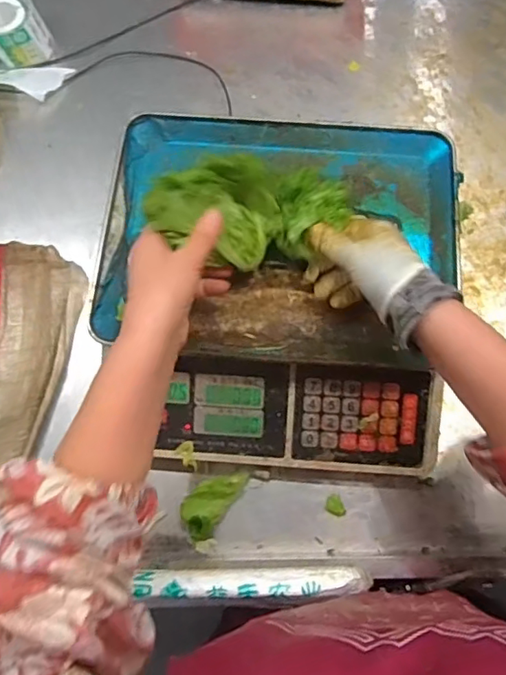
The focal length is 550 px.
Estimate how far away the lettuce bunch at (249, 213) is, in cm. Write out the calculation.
Edges: (154, 179), (347, 221)
True size ≈ 16.3 cm
Apparent size = √((347 - 154)² + (221 - 179)²) = 198 px
Depth = focal length × true size / apparent size = 550 × 16.3 / 198 = 45.3 cm
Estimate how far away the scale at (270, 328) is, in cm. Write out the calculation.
Edges: (97, 272), (460, 272)
True size ≈ 36.3 cm
Apparent size = 460 - 97 = 363 px
Depth = focal length × true size / apparent size = 550 × 36.3 / 363 = 55.0 cm
